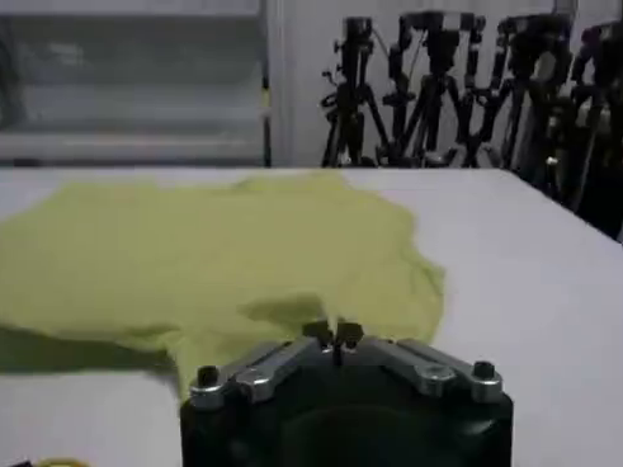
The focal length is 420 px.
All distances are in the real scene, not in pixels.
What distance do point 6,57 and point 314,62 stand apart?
105.5 cm

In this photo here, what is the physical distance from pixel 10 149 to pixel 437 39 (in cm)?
126.2

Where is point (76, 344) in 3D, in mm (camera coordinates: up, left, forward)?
(-85, 180, 324)

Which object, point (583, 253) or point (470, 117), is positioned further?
point (470, 117)

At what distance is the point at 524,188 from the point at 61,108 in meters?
1.543

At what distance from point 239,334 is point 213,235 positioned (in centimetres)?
20.2

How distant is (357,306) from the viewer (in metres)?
0.363

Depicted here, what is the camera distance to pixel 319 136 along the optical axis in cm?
170.1

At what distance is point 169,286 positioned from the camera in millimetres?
386

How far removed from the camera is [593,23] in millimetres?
1612

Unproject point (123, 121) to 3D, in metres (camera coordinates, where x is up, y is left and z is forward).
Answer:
(0.386, 0.646, 1.465)

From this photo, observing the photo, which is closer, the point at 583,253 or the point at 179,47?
the point at 583,253

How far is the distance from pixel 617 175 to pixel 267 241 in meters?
1.241

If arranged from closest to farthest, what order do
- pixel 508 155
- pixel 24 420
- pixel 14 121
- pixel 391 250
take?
1. pixel 24 420
2. pixel 391 250
3. pixel 508 155
4. pixel 14 121

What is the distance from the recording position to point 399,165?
1.337 m

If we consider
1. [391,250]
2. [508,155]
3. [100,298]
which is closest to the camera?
[100,298]

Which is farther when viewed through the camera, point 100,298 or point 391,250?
point 391,250

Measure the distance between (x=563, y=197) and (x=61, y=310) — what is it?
144.4cm

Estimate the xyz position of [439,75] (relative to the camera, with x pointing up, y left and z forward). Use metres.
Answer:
(0.486, -0.396, 1.290)

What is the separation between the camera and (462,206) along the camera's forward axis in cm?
59.9

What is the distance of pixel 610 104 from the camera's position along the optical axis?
1.238 meters

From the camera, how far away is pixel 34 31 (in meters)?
1.424

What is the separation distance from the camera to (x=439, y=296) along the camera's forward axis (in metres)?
0.378
